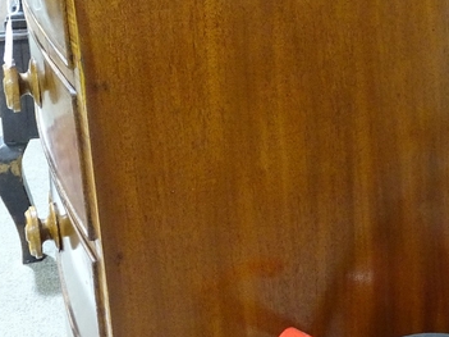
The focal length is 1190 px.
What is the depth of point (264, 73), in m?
0.96
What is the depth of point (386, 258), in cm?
104.5
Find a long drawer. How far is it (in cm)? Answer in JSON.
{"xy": [62, 135], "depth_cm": 105.4}
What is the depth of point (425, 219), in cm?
104.7
